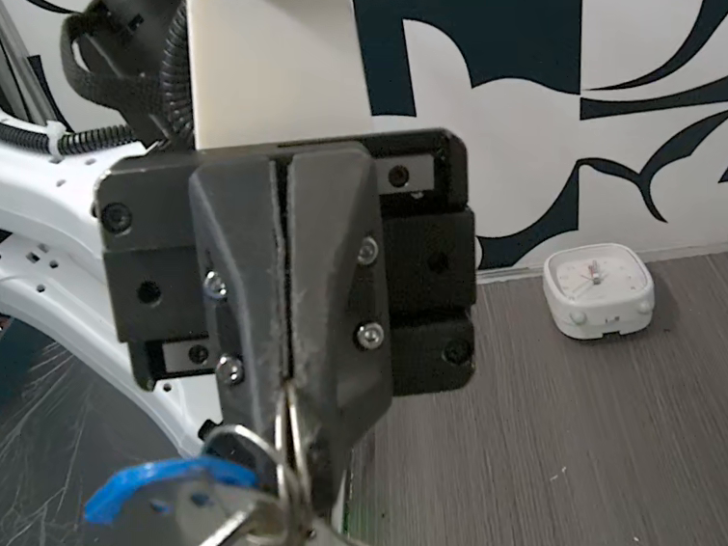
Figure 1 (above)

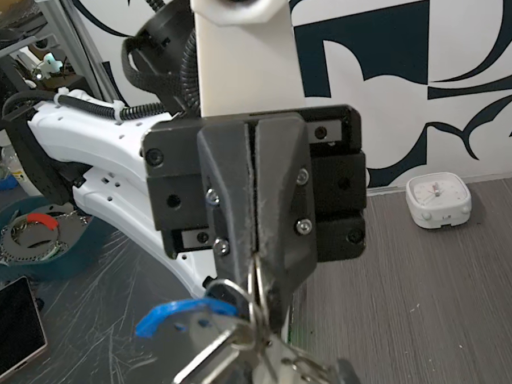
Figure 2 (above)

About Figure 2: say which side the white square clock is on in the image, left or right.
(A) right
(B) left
A
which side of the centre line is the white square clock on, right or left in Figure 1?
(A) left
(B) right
B
